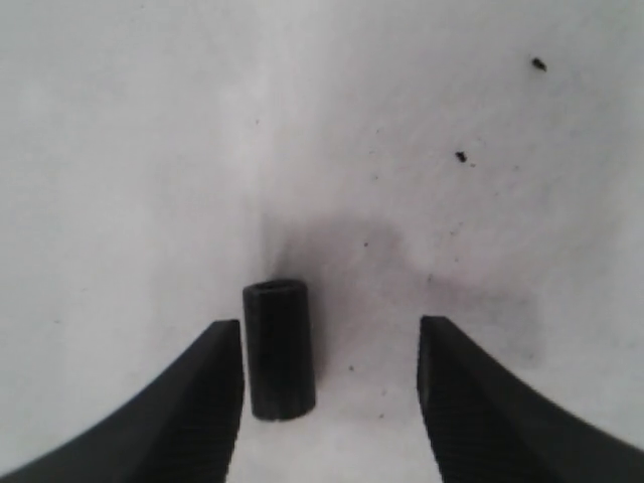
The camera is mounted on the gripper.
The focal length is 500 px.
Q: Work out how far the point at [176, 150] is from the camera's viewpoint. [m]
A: 0.150 m
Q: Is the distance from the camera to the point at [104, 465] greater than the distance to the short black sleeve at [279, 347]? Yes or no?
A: No
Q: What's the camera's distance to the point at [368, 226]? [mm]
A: 146 mm
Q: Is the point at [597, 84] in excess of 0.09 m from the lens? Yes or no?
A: Yes
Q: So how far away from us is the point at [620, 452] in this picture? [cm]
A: 6.5 cm
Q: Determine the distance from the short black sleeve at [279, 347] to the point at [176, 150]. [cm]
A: 6.6 cm
